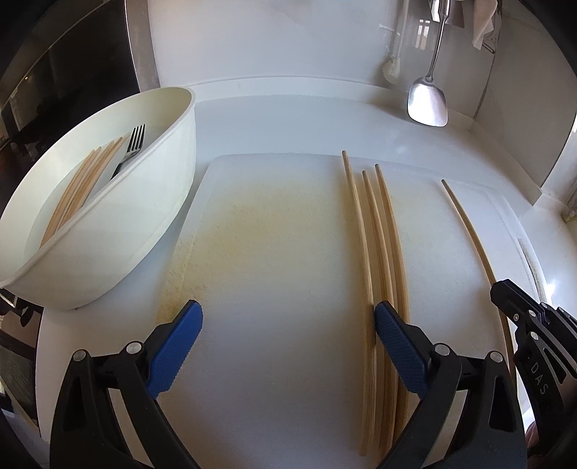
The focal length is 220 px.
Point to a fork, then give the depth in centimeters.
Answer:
(132,148), 19.9 centimeters

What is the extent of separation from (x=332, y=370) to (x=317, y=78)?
0.44 meters

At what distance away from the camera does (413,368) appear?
63 millimetres

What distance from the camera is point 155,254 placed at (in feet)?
0.47

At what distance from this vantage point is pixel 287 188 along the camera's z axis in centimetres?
17.5

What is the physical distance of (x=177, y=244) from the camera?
143 mm

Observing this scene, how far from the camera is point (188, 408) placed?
8.3 centimetres

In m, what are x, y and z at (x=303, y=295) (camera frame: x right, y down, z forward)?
(0.008, 0.031, 0.123)

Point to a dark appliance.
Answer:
(65,72)

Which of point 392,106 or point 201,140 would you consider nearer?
point 201,140

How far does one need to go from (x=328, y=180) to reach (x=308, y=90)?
289 mm

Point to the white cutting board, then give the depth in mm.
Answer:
(274,235), 148 mm

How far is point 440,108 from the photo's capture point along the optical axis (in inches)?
11.27

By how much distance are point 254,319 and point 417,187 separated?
0.19m

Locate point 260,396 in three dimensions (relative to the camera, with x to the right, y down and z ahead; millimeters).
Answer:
(-14, 78, 90)

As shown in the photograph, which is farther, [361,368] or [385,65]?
[385,65]

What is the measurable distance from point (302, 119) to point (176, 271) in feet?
0.84

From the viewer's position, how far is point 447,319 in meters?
0.11

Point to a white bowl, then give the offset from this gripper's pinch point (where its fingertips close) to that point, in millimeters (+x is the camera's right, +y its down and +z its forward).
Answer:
(119,202), offset (-91, -56, -38)

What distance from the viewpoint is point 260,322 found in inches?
4.48

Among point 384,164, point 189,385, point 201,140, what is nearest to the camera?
point 189,385
